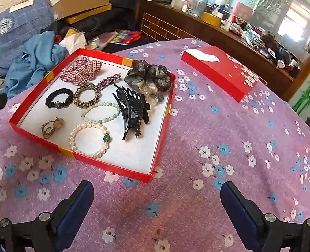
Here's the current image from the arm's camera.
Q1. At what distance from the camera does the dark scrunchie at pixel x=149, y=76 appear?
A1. roughly 32.9 centimeters

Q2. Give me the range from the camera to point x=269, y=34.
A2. roughly 61.6 centimeters

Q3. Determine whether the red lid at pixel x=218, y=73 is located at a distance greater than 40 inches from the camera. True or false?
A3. false

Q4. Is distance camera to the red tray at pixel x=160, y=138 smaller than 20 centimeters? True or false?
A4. false

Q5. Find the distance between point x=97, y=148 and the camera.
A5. roughly 24.2 centimeters

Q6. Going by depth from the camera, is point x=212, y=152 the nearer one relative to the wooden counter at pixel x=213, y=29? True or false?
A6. true

